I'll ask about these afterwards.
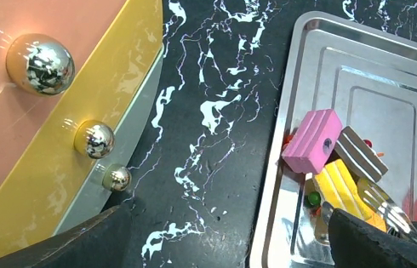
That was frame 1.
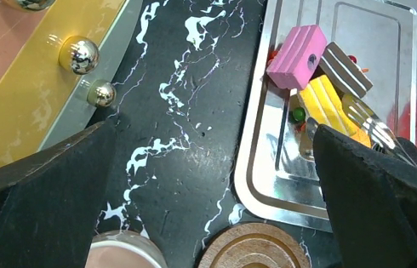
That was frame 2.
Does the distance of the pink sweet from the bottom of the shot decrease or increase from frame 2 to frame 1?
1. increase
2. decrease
2. decrease
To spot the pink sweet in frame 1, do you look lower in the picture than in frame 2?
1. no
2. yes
2. yes
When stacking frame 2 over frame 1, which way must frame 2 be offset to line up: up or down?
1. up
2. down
2. down
